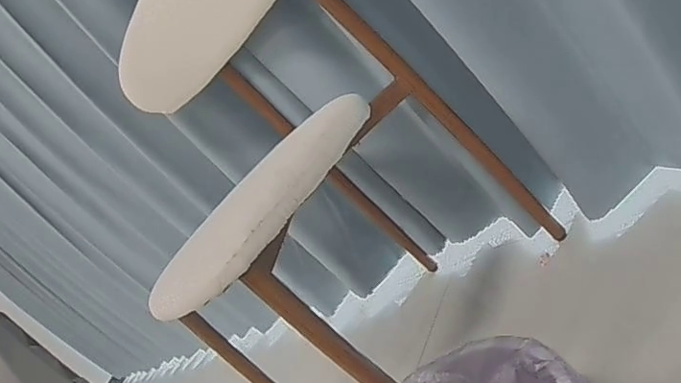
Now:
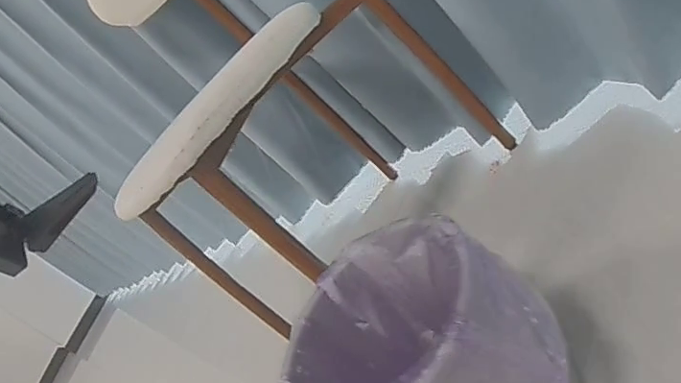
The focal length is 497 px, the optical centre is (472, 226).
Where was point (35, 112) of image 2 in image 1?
[63, 195]
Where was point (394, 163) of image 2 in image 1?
[434, 255]
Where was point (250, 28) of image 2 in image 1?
[291, 119]
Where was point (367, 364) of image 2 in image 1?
out of view
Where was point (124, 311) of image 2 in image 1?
out of view
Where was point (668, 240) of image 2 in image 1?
out of view
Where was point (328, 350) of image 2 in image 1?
out of view
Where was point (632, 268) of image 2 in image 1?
out of view
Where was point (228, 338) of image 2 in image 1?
out of view
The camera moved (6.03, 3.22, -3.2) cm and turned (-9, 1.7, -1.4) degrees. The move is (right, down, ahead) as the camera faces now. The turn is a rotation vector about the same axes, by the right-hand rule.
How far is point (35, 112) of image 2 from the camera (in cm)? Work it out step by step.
Match in image 1: (63, 195)
Lens distortion: too large to triangulate
Depth ≈ 121.8 cm
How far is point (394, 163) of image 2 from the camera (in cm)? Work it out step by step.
Match in image 1: (434, 255)
Lens distortion: small
Without the rotation = (434, 255) rotated by (9, -1.7, 1.4) degrees = (419, 176)
Disparity in x = 419 − 394 = 25 px
Pixels from centre = 419 − 472 = -53 px
Depth = (focal length × move right − pixels from centre × move ahead) / disparity = (497 × 6.03 − (-53) × (-3.2)) / 25 = (2996.91 − 169.6) / 25 = 2827.31 / 25 = 113.1 cm
